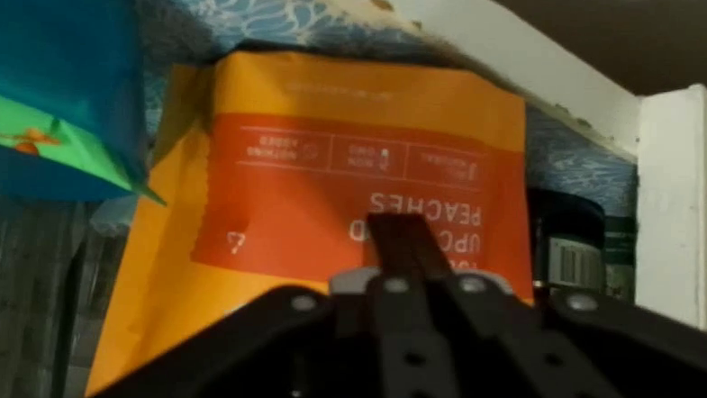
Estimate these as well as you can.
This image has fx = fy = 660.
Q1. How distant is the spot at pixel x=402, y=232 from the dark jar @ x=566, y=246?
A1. Just about 152 millimetres.

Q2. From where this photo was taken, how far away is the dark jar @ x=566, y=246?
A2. It's 288 millimetres away.

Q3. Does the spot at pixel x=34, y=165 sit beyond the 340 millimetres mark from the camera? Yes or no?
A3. No

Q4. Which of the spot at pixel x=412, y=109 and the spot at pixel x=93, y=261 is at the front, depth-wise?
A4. Looks like the spot at pixel x=412, y=109.

